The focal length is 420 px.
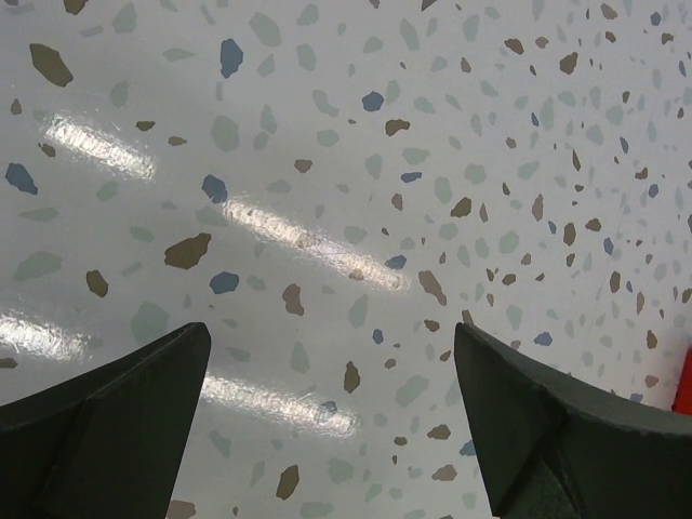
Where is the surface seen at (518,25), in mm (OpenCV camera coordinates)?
(125, -179, 315)

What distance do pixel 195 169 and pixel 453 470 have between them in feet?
0.860

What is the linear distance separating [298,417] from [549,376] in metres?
0.185

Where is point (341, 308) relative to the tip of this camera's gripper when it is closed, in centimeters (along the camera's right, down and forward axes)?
(0.1, 0.4, 11.1)

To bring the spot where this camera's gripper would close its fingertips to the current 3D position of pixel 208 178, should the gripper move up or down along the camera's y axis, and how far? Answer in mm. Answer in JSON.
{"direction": "up", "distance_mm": 70}

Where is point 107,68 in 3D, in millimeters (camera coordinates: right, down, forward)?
(-122, -96, 206)

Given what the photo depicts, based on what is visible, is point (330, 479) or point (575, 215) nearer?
point (330, 479)

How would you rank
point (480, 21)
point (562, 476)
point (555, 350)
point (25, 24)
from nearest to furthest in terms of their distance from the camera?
point (562, 476)
point (25, 24)
point (480, 21)
point (555, 350)

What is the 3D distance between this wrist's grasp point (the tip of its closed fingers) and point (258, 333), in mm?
103

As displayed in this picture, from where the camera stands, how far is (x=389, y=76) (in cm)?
27.1

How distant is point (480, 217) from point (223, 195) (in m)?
0.178

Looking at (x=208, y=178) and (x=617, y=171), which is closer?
(x=208, y=178)

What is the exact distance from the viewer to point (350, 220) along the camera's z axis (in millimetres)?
261

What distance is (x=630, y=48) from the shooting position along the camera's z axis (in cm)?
36.9

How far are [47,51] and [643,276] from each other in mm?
464

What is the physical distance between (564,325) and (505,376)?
277 millimetres

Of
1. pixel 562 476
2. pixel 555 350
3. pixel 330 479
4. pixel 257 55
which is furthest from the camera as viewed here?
pixel 555 350

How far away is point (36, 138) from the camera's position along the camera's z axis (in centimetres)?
19.5

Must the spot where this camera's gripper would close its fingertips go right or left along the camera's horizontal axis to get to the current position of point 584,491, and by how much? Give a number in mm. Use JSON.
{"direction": "right", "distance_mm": 46}

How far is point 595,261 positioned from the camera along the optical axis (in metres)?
0.354

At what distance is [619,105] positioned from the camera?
36.4 centimetres

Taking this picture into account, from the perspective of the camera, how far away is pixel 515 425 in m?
0.095

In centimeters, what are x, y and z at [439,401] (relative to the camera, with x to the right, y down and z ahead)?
(6.0, 9.6, 29.1)

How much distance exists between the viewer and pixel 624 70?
1.200 ft

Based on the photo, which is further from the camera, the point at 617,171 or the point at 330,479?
the point at 617,171

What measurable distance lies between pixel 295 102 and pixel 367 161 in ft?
0.183

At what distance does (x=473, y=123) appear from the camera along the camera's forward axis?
29.9 cm
